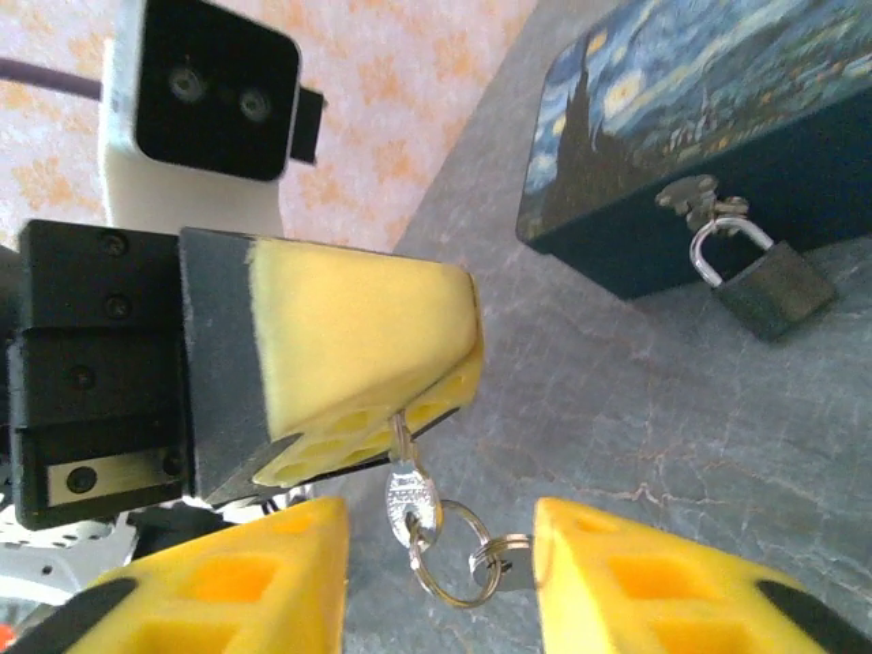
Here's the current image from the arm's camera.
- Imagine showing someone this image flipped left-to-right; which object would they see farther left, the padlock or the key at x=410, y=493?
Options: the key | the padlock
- the padlock
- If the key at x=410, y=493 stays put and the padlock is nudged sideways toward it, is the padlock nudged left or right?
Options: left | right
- left
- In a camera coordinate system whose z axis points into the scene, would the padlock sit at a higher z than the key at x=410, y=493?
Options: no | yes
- yes
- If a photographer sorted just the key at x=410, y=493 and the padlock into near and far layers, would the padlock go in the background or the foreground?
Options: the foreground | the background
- the background
